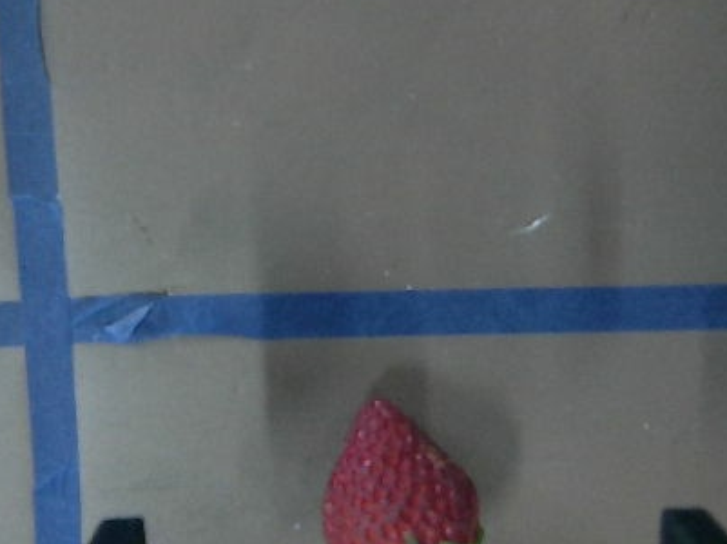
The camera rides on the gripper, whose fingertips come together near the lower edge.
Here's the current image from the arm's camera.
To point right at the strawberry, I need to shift 0.0in to the right and 0.1in up.
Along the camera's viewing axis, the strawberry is 6.2in out.
